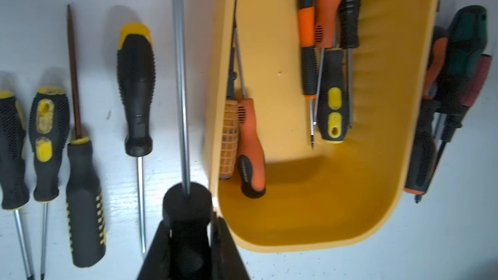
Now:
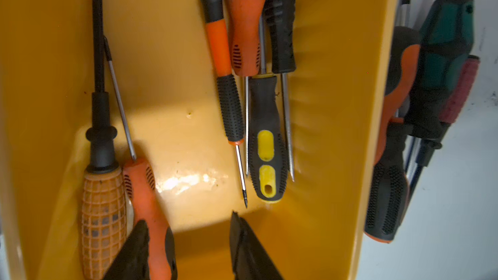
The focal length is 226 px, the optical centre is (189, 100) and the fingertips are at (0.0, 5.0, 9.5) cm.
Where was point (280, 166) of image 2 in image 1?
[344, 114]
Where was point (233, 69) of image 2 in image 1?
[315, 42]
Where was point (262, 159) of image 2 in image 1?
[332, 108]
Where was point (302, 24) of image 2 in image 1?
[365, 16]
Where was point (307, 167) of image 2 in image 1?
[363, 119]
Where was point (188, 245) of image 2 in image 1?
[268, 175]
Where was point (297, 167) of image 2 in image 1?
[355, 119]
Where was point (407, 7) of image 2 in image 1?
[437, 14]
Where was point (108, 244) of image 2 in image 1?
[231, 148]
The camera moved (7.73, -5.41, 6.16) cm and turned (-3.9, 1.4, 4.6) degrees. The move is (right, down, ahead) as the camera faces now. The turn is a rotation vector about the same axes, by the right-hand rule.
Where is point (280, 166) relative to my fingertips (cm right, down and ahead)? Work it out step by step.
In image 1: (344, 114)
Lens distortion: small
With the camera's turn undone = (344, 114) rotated by (3.9, -1.4, -4.6) degrees = (336, 86)
Disparity in y = 86 − 166 = -80 px
Pixels from centre = 86 − 100 = -14 px
Depth = (focal length × move down − pixels from centre × move ahead) ÷ disparity = (226 × (-5.41) − (-14) × 6.16) ÷ (-80) = (-1222.66 − (-86.24)) ÷ (-80) = -1136.42 ÷ (-80) = 14.2 cm
Right of the camera ≈ 5.7 cm
Down from the camera ≈ 3.9 cm
Offset = (right, down, depth) − fingertips = (5.7, 3.9, 14.2) − (0.0, 5.0, 9.5) = (5.7, -1.1, 4.7) cm
Between the fingers? no
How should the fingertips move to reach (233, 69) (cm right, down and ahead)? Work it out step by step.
In image 1: (315, 42)
Lens distortion: small
With the camera's turn undone = (315, 42) rotated by (3.9, -1.4, -4.6) degrees = (305, 16)
Disparity in x = 305 − 233 = 72 px
Pixels from centre = 305 − 189 = 116 px
Depth = (focal length × move right − pixels from centre × move ahead) ÷ disparity = (226 × 7.73 − 116 × 6.16) ÷ 72 = (1746.98 − 714.56) ÷ 72 = 1032.42 ÷ 72 = 14.3 cm
Right of the camera ≈ 2.8 cm
Down from the camera ≈ -1.8 cm
Offset = (right, down, depth) − fingertips = (2.8, -1.8, 14.3) − (0.0, 5.0, 9.5) = (2.8, -6.8, 4.8) cm
Between the fingers? no
